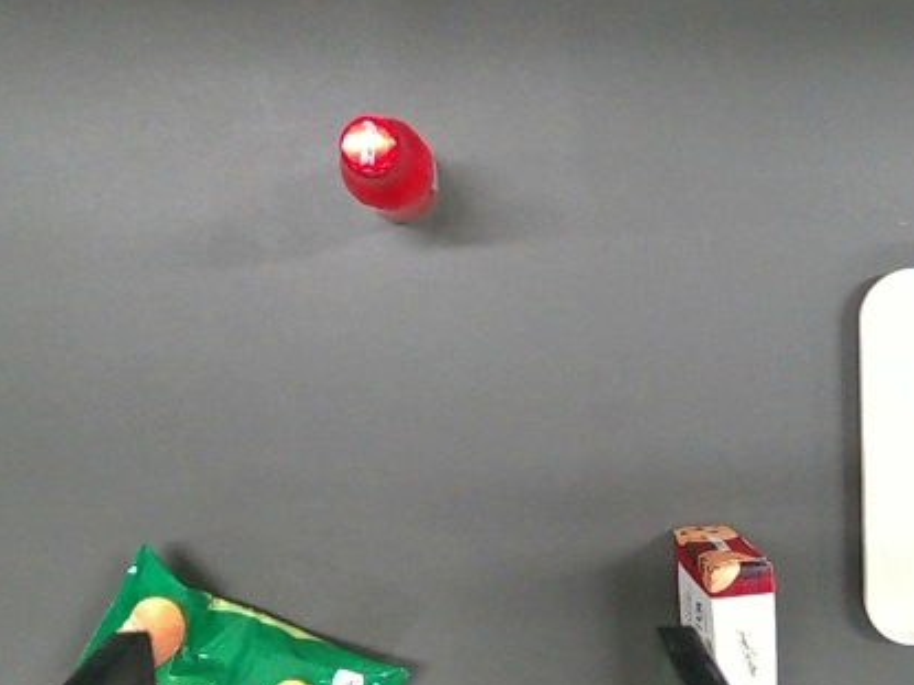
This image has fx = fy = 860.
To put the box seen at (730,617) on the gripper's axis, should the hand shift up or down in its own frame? down
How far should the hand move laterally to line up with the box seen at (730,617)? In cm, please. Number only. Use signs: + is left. -18.0
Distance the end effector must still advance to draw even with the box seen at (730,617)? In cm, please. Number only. 33.5
